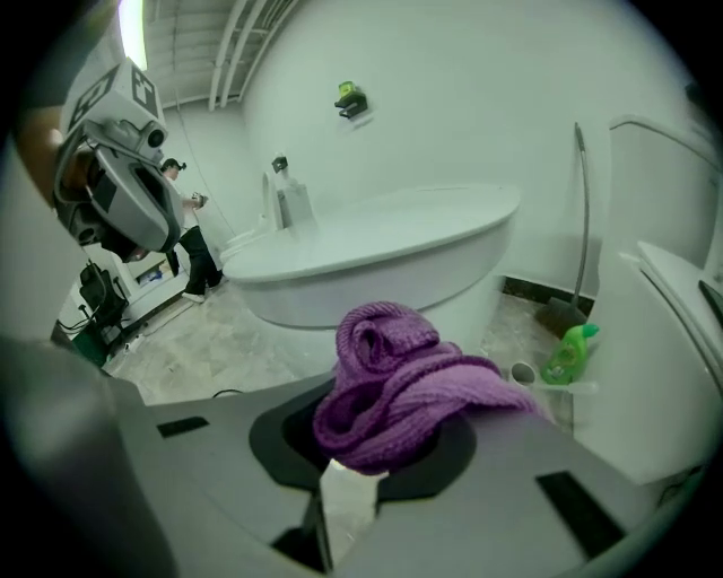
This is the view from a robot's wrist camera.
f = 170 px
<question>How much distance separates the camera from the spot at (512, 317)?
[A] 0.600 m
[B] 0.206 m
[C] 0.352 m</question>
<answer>A</answer>
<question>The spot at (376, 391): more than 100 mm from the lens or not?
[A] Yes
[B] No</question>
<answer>B</answer>
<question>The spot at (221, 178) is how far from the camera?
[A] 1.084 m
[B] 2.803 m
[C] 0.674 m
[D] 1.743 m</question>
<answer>D</answer>
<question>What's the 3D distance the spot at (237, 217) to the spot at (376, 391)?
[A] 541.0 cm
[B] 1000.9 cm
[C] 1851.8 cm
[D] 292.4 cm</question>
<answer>D</answer>
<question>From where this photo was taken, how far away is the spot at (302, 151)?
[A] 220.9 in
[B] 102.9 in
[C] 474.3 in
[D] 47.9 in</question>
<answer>D</answer>
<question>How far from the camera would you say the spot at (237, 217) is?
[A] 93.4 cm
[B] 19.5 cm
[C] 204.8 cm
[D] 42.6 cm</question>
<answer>C</answer>
